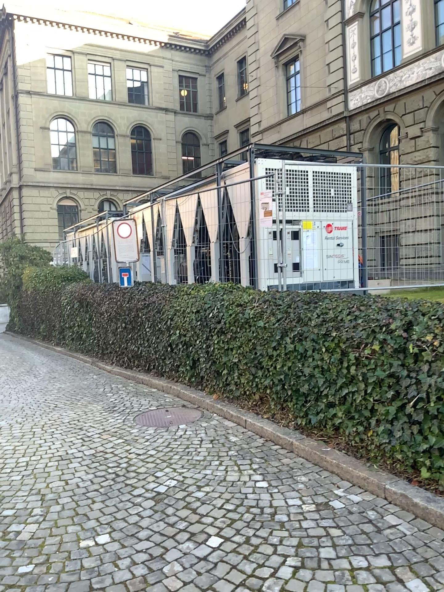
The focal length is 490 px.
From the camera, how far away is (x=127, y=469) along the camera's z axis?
3.82 m

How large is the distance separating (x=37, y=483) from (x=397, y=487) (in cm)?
256

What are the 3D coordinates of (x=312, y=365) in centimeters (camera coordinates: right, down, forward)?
(78, 65, 421)

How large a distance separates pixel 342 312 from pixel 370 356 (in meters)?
0.54

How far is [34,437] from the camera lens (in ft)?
15.2

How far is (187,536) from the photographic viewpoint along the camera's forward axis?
9.46 ft

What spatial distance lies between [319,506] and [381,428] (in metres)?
0.75

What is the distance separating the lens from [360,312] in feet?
12.9

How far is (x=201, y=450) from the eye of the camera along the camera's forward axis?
4105 mm

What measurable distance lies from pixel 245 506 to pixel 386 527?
34.1 inches

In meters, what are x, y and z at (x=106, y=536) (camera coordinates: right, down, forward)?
(-0.68, 1.47, 2.92)

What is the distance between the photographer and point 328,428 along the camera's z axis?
4.00 meters

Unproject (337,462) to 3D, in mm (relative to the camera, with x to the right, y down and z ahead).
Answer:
(852, 1264, 3592)

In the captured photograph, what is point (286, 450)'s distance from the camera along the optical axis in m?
3.99

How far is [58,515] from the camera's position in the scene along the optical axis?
318cm

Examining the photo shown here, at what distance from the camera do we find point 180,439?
4398 mm

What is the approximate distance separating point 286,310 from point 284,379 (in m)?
0.65
